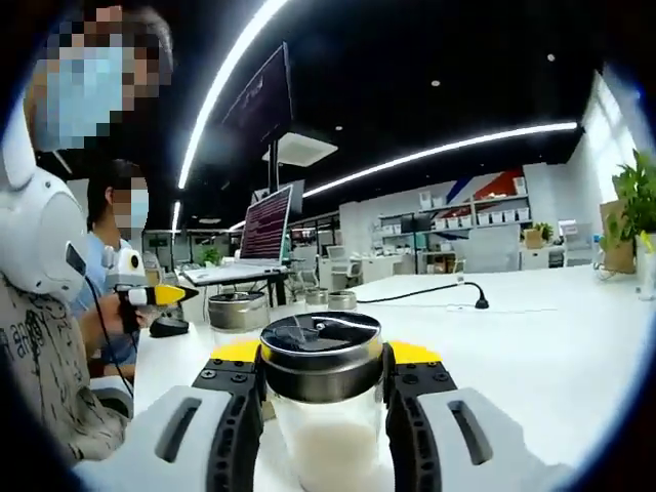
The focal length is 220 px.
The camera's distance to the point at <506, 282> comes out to 55 cm.
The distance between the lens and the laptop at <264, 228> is 71 cm.
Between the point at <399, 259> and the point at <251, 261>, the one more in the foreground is the point at <251, 261>.
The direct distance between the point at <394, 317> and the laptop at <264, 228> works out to 49 cm.
